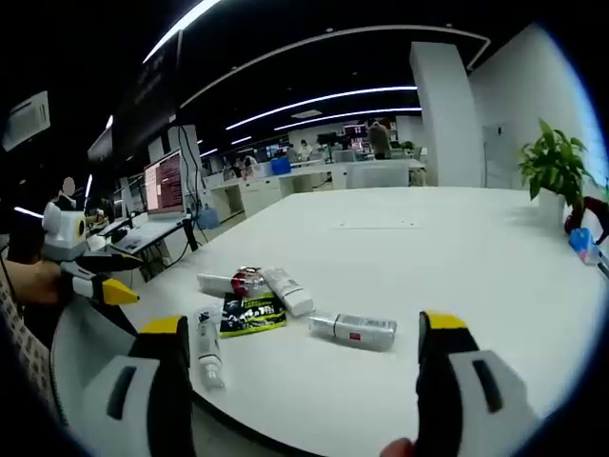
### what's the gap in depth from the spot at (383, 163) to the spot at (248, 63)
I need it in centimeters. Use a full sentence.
Relative to the camera, the spot at (248, 63) is deeper than the spot at (383, 163) by 98 centimeters.

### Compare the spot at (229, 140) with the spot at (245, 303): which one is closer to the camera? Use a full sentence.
Of the spot at (229, 140) and the spot at (245, 303), the one in front from the camera's view is the spot at (245, 303).

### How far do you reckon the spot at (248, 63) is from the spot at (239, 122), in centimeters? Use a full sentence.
Measured in 3D, the distance from the spot at (248, 63) to the spot at (239, 122) is 282 centimeters.

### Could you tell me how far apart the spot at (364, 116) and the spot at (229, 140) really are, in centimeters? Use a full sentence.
The Euclidean distance from the spot at (364, 116) to the spot at (229, 140) measures 389 centimeters.

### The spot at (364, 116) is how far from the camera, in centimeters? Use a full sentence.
The spot at (364, 116) is at a depth of 482 centimeters.

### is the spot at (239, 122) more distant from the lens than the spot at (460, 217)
yes

